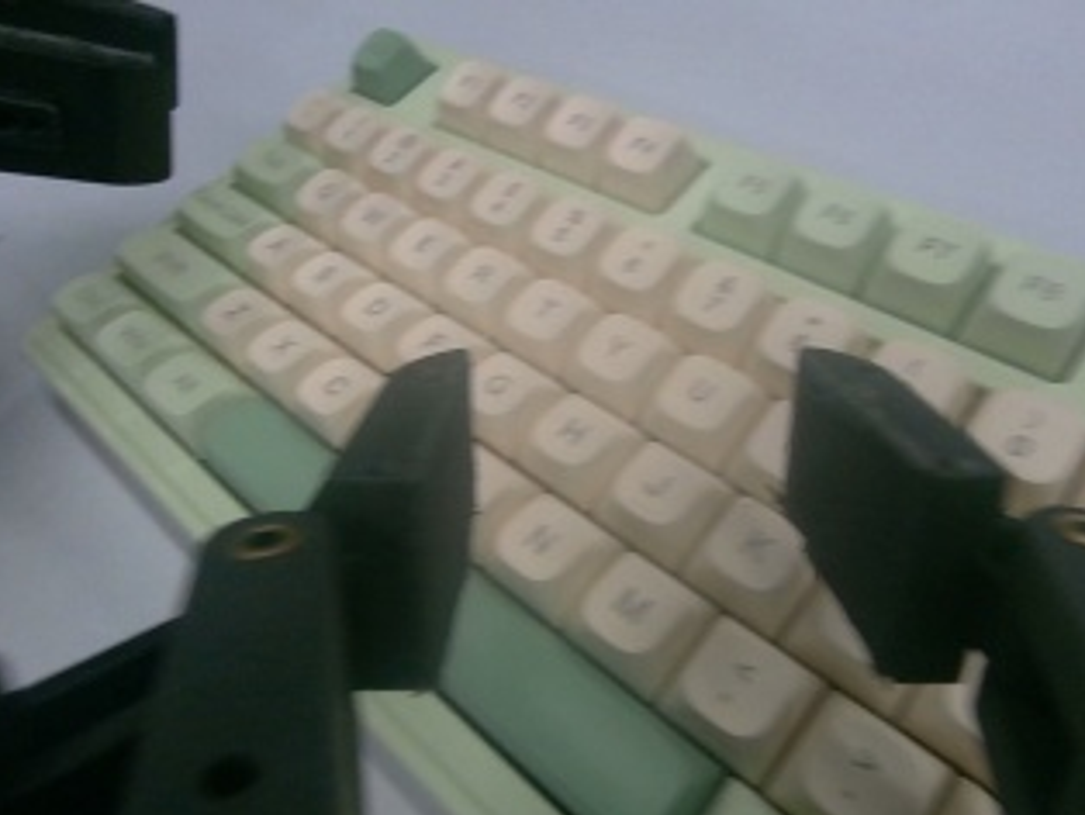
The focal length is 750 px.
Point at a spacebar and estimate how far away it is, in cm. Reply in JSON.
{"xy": [623, 771], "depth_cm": 10.3}
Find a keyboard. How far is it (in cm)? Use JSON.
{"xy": [475, 212], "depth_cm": 16.8}
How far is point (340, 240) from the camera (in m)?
0.179
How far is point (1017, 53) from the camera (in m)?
0.224
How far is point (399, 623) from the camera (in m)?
0.075
